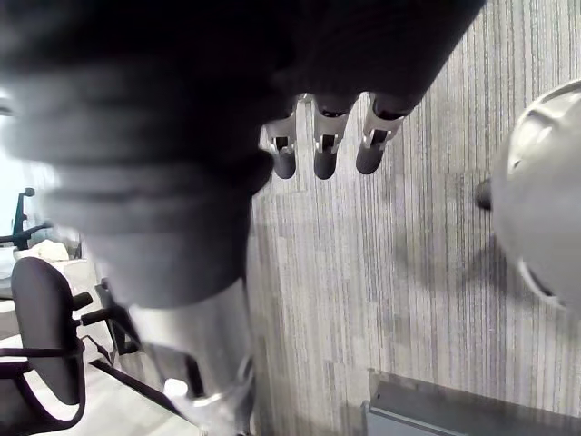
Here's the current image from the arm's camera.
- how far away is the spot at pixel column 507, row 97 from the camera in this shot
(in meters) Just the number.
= 0.489
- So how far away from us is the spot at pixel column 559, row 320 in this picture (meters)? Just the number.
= 0.489
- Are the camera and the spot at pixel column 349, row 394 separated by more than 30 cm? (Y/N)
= Y
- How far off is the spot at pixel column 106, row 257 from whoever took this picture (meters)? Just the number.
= 0.062
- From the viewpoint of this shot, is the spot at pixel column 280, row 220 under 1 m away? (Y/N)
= Y
